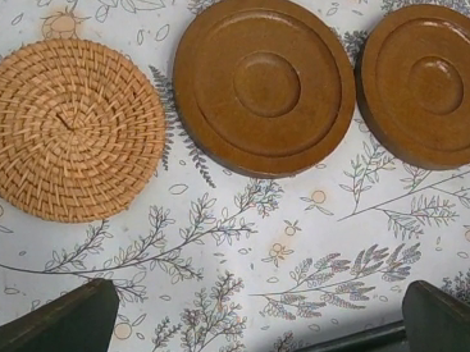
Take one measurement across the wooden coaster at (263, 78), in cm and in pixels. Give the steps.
Actual size ≈ 10.7 cm
Opposite edges: (174, 85), (354, 85)
Size in pixels = 354 - 174 = 180 px
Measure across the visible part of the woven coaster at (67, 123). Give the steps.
Actual size ≈ 9.7 cm
Opposite edges: (26, 211), (107, 49)
Size in pixels = sqrt((107 - 26)^2 + (211 - 49)^2) = 181 px
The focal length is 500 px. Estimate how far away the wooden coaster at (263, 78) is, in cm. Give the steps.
Depth = focal length * actual size / size in pixels = 500 * 10.7 / 180 = 29.7 cm
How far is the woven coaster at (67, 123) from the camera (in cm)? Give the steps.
Depth = focal length * actual size / size in pixels = 500 * 9.7 / 181 = 26.8 cm
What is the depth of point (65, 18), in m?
0.27
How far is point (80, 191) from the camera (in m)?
0.26
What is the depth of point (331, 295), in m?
0.29
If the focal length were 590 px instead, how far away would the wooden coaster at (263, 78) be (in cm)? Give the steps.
Depth = focal length * actual size / size in pixels = 590 * 10.7 / 180 = 35.1 cm
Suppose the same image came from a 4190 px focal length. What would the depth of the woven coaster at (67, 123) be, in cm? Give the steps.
Depth = focal length * actual size / size in pixels = 4190 * 9.7 / 181 = 224.5 cm
